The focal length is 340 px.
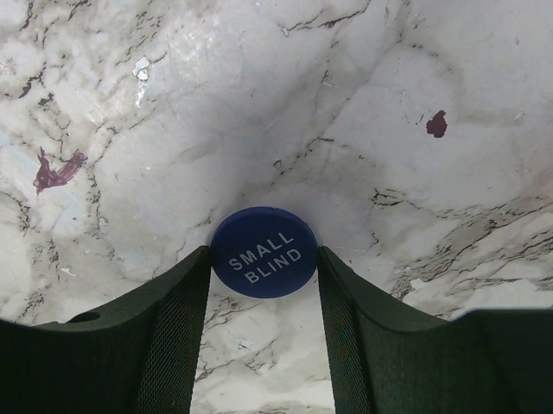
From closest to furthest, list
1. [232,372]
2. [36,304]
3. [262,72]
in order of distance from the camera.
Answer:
[262,72] → [36,304] → [232,372]

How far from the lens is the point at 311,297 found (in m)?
0.166

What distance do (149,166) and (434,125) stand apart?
10.9 cm

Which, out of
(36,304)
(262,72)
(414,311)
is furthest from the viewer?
(36,304)

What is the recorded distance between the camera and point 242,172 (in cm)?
13.3

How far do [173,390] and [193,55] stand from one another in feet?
0.337

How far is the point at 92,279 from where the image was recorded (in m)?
0.160

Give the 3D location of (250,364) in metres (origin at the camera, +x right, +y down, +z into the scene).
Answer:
(-0.016, 0.087, 0.190)

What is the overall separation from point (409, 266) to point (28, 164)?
16.7 centimetres

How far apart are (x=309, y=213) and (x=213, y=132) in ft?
0.166

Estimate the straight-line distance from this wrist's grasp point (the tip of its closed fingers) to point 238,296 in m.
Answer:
0.031

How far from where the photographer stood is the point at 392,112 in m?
0.122

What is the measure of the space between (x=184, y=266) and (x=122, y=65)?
7.2 centimetres

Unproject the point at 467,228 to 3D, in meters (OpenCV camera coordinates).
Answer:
(0.082, 0.007, 0.146)

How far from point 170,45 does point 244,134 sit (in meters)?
0.038

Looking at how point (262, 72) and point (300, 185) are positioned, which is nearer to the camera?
point (262, 72)

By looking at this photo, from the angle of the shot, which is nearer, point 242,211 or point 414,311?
point 414,311

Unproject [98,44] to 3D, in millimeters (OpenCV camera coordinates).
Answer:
(-60, -55, 111)

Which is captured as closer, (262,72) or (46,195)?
(262,72)

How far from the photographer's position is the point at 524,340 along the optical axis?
3.2cm

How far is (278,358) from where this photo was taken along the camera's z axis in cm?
18.8

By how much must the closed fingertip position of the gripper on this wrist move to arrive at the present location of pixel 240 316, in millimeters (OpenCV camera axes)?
(-13, 35, 23)

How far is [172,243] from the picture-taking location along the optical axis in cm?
15.0

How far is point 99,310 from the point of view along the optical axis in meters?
0.080

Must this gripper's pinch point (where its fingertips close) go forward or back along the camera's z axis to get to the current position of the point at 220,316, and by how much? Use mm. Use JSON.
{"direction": "forward", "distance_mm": 23}

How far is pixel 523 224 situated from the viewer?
14.5 centimetres

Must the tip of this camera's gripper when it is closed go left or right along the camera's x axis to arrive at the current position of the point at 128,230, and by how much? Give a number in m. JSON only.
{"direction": "left", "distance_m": 0.059}
